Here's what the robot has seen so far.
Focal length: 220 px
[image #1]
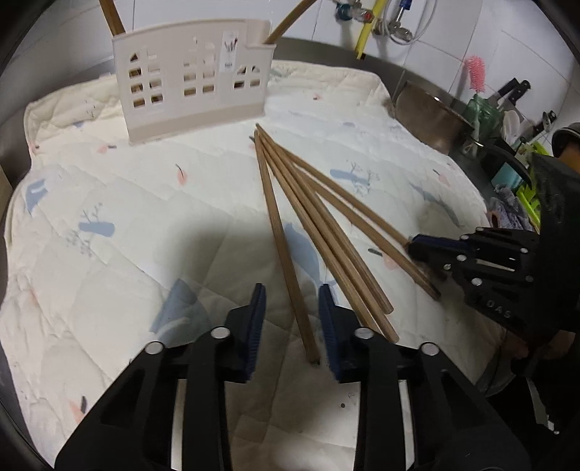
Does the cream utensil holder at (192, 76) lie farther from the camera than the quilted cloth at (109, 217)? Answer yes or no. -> yes
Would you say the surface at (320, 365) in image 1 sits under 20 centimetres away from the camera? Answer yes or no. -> yes
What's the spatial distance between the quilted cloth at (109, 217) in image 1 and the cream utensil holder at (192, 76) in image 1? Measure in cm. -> 17.0 centimetres
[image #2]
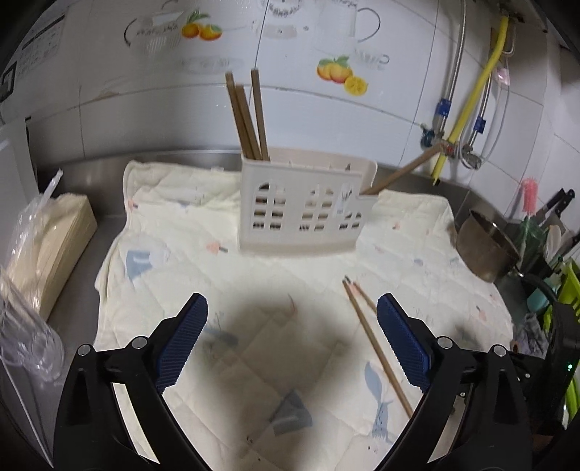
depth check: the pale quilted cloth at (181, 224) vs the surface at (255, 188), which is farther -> the pale quilted cloth at (181, 224)
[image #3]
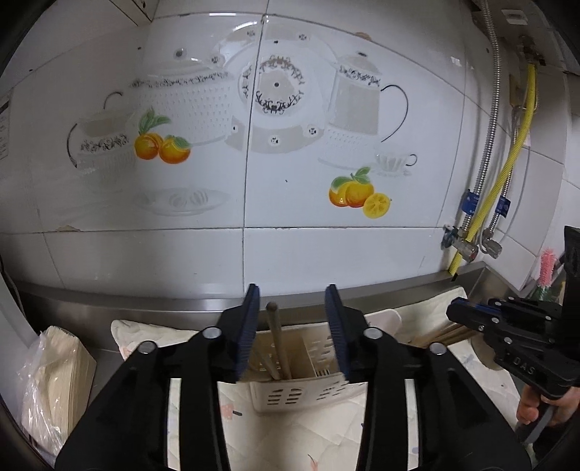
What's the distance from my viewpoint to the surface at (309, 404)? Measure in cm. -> 23.2 centimetres
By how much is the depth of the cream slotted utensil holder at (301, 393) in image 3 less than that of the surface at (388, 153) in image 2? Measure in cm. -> 21.7 centimetres
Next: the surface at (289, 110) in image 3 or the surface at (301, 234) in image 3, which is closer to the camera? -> the surface at (289, 110) in image 3
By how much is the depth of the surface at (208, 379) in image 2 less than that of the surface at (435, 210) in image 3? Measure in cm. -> 15.4 centimetres
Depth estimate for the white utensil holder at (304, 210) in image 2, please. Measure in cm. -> 28.2 centimetres
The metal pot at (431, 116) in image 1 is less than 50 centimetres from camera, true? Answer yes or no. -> yes
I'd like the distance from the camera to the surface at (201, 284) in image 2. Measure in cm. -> 25.9 centimetres
